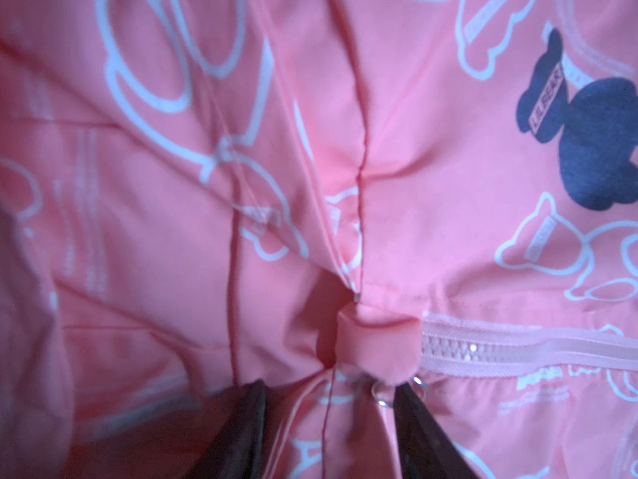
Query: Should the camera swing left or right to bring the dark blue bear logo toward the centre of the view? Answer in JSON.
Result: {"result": "right"}
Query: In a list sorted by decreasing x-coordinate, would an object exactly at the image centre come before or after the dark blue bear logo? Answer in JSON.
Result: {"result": "after"}
